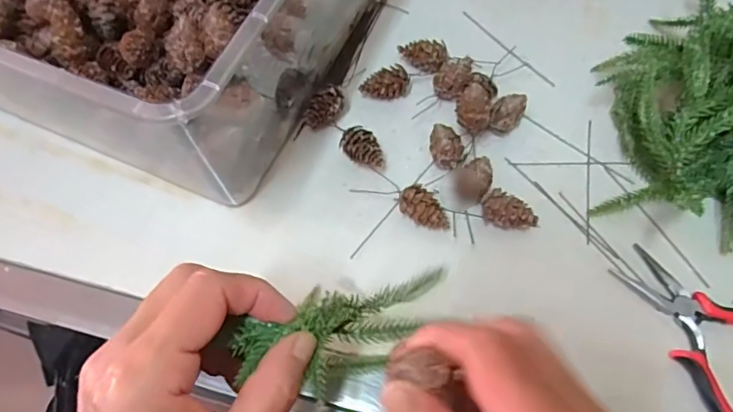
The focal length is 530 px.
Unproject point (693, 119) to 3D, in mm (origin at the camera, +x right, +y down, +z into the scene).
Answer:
(194, -51, 317)

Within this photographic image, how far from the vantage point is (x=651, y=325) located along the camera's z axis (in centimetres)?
32.3

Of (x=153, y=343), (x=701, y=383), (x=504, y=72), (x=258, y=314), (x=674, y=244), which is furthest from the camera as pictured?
(x=504, y=72)

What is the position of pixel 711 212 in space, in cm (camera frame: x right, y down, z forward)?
(23.1, 0.4, 35.7)

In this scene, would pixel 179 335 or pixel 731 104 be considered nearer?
pixel 179 335

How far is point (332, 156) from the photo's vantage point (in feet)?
1.264

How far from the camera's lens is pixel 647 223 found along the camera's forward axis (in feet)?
1.170

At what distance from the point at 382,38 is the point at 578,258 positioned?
0.228 metres

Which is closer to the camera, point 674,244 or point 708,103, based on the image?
point 708,103

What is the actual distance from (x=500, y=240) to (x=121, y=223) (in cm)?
26.0

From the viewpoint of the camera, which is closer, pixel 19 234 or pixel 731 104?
pixel 731 104

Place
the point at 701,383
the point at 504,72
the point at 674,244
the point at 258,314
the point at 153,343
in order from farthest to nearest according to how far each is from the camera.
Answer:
the point at 504,72 > the point at 674,244 > the point at 701,383 > the point at 258,314 > the point at 153,343

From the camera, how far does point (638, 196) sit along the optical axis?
1.160 ft

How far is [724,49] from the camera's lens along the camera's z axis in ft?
1.064

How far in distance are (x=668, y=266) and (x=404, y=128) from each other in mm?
198

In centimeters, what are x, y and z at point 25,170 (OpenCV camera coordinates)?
(-24.6, -2.6, 38.5)

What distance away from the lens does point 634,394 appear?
1.024 feet

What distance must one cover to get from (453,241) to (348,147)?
0.096m

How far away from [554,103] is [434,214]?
0.462 ft

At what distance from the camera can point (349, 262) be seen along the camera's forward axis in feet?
1.152

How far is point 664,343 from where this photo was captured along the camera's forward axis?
0.318 meters

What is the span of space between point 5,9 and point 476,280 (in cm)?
36.4

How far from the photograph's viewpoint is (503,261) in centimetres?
35.2
